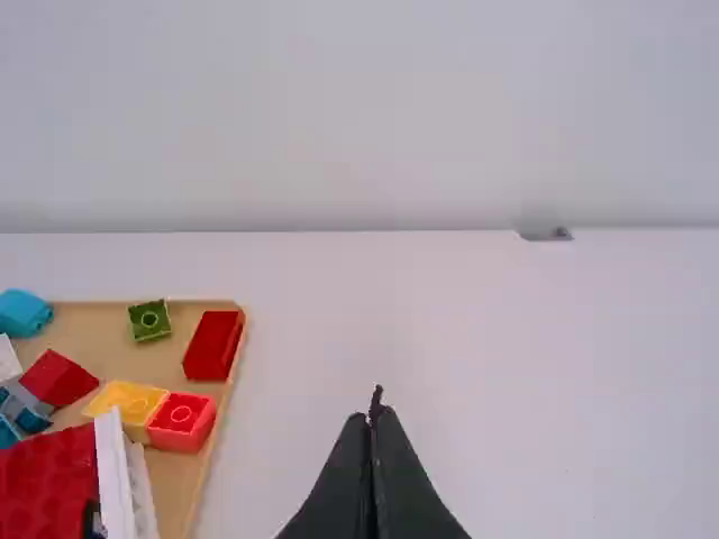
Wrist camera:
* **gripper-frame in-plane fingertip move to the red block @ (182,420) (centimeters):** left 12.4 / down 14.2
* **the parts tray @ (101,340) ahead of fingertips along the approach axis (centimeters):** 24.9
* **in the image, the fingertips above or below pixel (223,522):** above
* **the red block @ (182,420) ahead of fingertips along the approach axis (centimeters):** 14.6
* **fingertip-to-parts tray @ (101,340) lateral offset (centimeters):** left 23.7
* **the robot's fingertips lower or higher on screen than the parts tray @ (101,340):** lower
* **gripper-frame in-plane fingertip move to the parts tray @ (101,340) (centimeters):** left 23.7 / down 15.0
